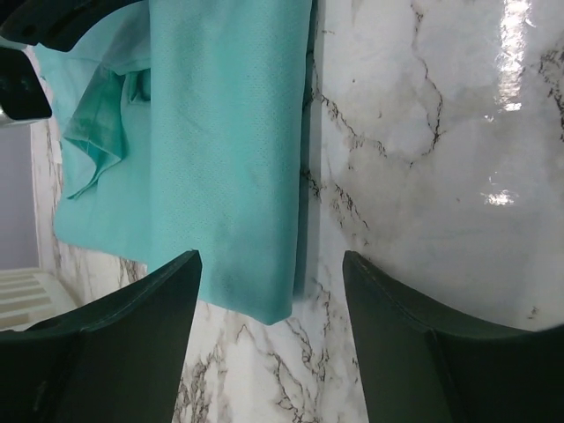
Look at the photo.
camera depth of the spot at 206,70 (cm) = 16.4
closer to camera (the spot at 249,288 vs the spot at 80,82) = spot at 249,288
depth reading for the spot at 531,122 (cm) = 10.6
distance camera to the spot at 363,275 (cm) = 11.3
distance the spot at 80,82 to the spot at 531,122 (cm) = 34.8
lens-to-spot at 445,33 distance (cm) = 12.0
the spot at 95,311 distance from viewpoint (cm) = 8.3
